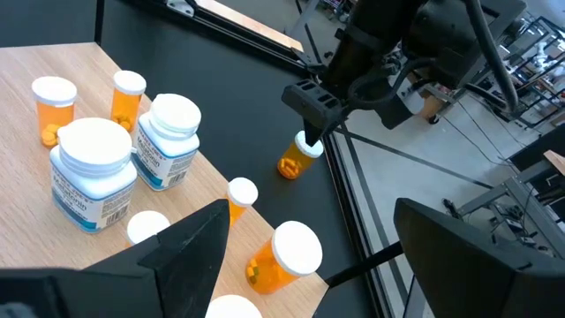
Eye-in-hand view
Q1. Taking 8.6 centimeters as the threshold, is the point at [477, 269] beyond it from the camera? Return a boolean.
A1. False

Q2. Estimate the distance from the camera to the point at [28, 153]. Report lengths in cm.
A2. 23.5

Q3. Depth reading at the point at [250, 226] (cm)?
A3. 30.0

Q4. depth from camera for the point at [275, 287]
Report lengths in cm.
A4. 24.8

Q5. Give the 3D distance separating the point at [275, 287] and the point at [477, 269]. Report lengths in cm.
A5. 20.7

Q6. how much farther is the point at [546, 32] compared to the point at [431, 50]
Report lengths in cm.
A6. 379.6

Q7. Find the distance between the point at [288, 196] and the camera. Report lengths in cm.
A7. 41.8

